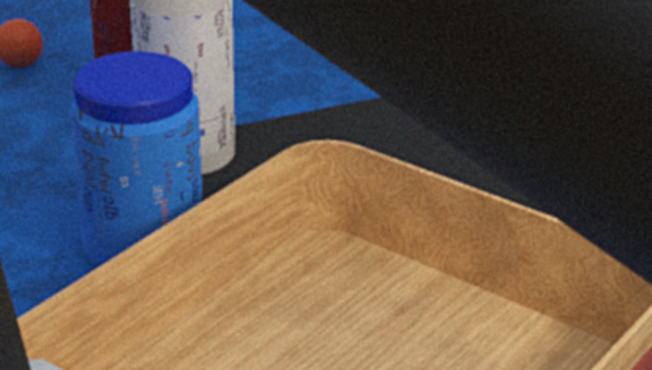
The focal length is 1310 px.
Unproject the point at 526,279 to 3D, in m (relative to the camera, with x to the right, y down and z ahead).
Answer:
(0.119, 0.056, 0.790)

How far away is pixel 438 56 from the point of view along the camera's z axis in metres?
0.23

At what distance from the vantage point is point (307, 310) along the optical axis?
0.79 m

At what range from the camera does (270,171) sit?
81.4 cm

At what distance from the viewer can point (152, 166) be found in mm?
778

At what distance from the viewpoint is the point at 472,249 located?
805 millimetres

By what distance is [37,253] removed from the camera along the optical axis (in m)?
0.84

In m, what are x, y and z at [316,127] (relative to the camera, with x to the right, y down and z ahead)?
(-0.007, -0.044, 0.995)

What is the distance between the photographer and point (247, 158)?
3.123ft

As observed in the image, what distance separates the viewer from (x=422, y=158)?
0.96m

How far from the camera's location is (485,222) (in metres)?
0.79
